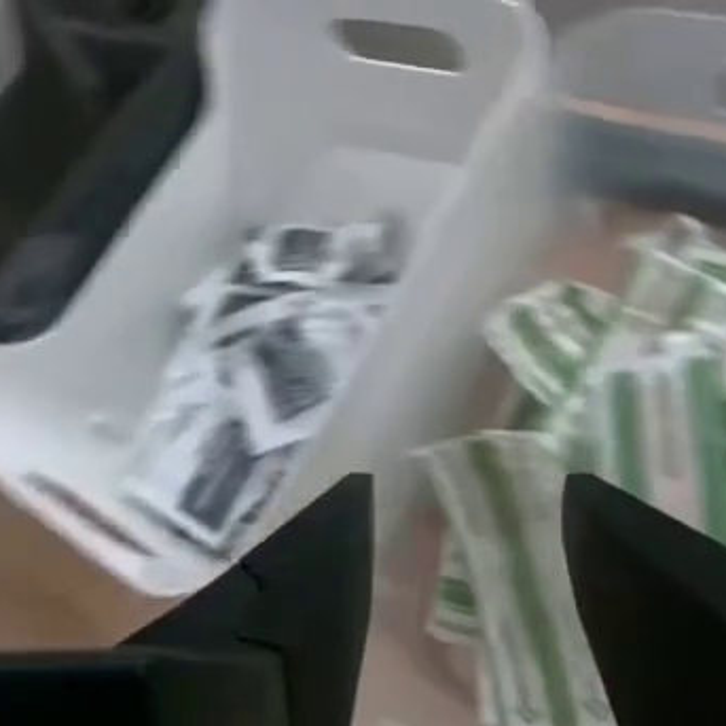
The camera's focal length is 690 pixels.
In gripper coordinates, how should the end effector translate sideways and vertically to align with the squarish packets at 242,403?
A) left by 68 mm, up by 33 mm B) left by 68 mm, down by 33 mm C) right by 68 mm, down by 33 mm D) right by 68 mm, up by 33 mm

B

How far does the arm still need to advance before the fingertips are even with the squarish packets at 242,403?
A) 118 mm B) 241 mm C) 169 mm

A

